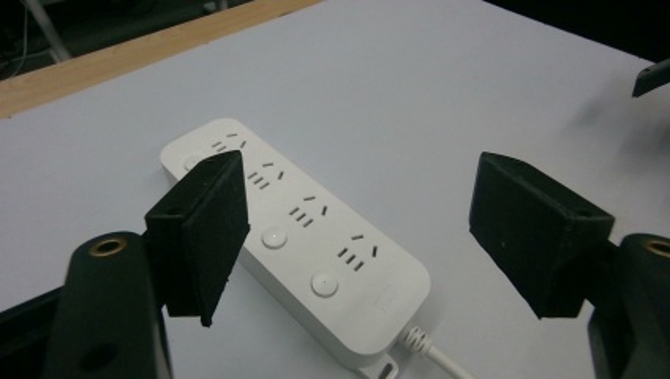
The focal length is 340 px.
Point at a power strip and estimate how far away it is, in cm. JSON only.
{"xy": [350, 283], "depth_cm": 19.2}
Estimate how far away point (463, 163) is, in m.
0.31
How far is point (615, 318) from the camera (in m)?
0.07
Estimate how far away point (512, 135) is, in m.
0.34
